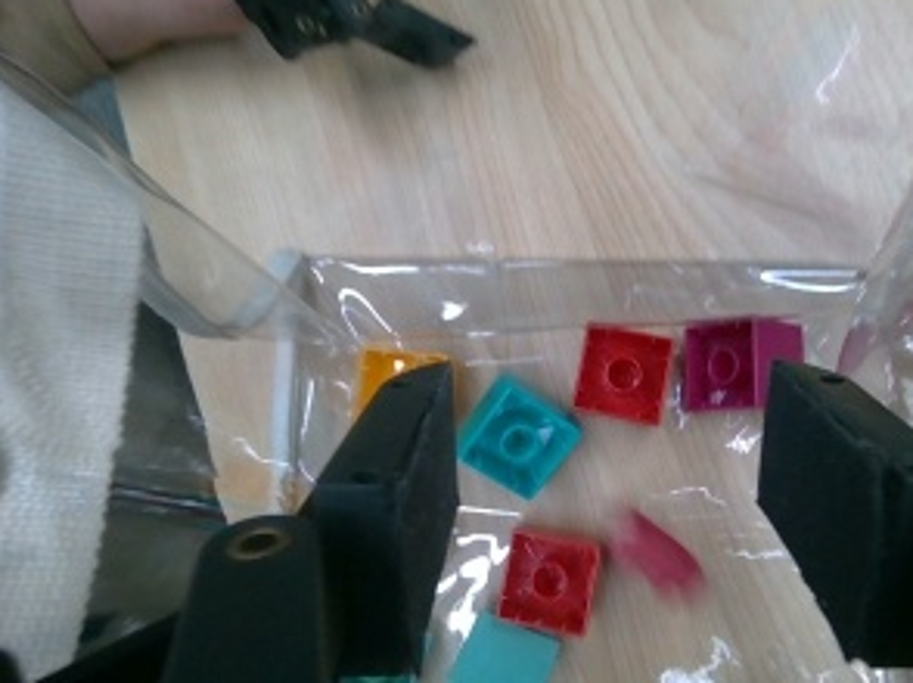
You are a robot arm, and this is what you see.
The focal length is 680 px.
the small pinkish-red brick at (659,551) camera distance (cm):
25.2
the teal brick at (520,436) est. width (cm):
3.6
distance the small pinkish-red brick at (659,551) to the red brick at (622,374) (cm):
6.8
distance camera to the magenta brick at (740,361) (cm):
23.7
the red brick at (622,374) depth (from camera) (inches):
9.6
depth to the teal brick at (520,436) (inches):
9.7
